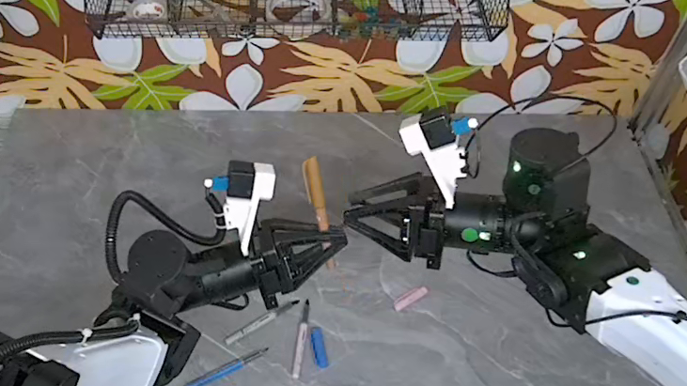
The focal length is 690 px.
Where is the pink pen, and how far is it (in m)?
(300, 361), 0.940 m
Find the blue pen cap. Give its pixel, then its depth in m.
(318, 337), 0.963 m
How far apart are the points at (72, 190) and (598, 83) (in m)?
0.92
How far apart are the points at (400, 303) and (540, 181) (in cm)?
43.2
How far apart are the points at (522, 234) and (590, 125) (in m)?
0.70
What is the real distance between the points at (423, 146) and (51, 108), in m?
0.82
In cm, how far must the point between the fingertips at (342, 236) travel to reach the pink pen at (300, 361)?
27.6
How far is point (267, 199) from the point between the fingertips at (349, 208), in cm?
8.9
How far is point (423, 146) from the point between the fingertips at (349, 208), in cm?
11.0
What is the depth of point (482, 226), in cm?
65.7
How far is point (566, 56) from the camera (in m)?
1.16
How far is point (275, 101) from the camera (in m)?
1.24
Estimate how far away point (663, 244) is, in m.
1.07
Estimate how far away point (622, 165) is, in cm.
117.7
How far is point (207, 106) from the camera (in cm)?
123.8
